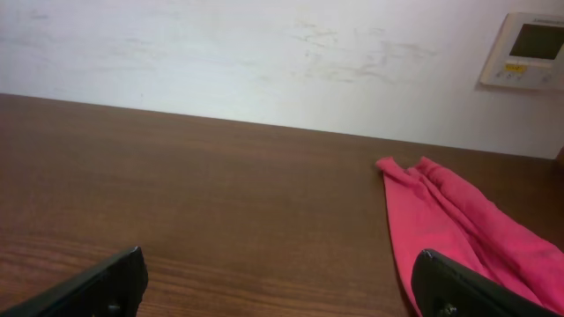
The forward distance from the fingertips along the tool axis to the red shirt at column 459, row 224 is 23.3 cm.
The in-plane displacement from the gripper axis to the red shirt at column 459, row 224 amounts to 23.6 cm to the right and 16.5 cm down.
